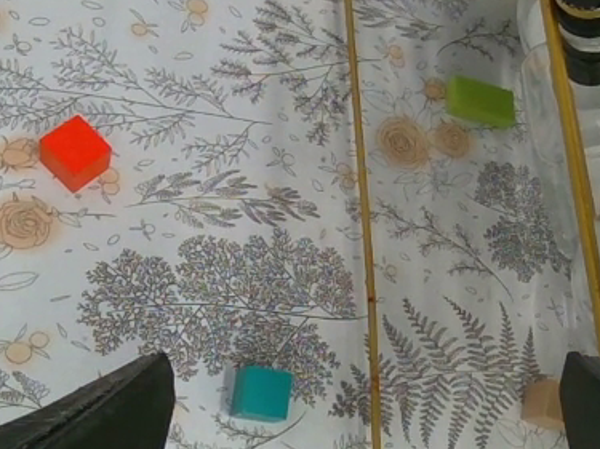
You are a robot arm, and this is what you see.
Tap the teal cube at pixel (260, 392) on its left side, camera view. Does the teal cube at pixel (260, 392) end up farther or closer, relative to the red cube at pixel (76, 152)?
farther
If the robot was trying to centre the green cube at pixel (480, 101), did its aim overshoot to the right?
no
If this photo were flipped left-to-right, would the teal cube at pixel (260, 392) appear to the left or right of the green cube at pixel (480, 101)?
right
A scanner reads this picture one horizontal line at a time, beginning with the top line. Which of the teal cube at pixel (260, 392) or the red cube at pixel (76, 152) does it reach first?
the red cube
With the camera held level facing north, which way from centre lies the red cube at pixel (76, 152), west or east?
west
